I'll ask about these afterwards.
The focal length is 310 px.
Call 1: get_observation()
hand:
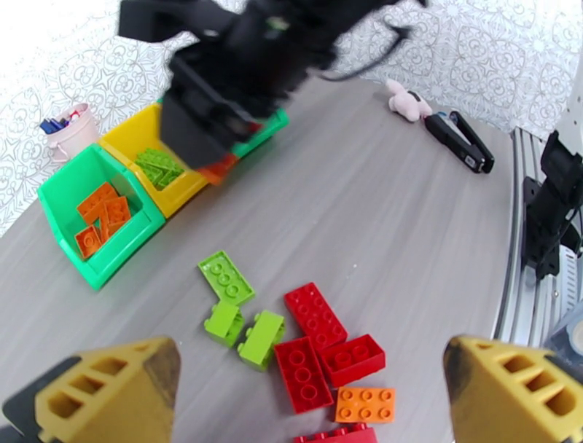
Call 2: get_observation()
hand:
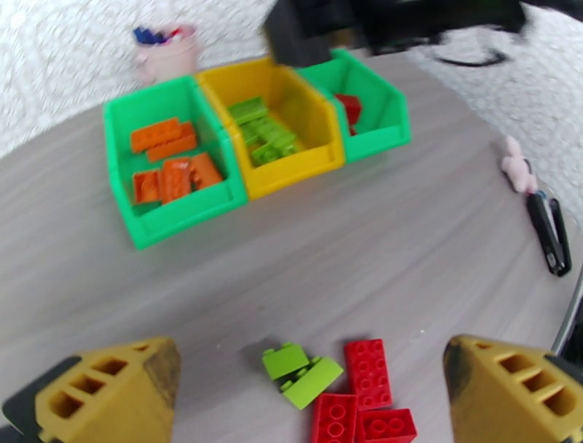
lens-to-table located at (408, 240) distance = 33.4 cm
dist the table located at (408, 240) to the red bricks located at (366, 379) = 16.9 cm
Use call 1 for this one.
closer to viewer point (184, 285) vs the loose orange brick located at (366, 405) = the loose orange brick located at (366, 405)
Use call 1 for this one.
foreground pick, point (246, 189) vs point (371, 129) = point (246, 189)
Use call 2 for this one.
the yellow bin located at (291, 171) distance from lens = 31.3 cm
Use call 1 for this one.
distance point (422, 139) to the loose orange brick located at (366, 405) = 42.2 cm
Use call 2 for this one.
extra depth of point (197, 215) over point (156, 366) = 19.6 cm
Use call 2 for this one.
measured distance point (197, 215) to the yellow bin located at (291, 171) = 10.6 cm
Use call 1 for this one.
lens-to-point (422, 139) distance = 48.3 cm
